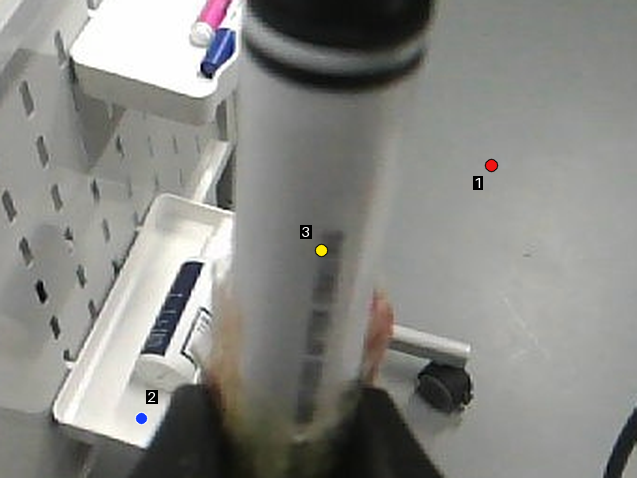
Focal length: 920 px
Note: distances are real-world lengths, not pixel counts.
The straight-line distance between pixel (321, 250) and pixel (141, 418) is 22.9 in.
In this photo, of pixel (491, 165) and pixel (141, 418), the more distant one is pixel (491, 165).
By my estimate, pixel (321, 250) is 3.2 in from the camera.
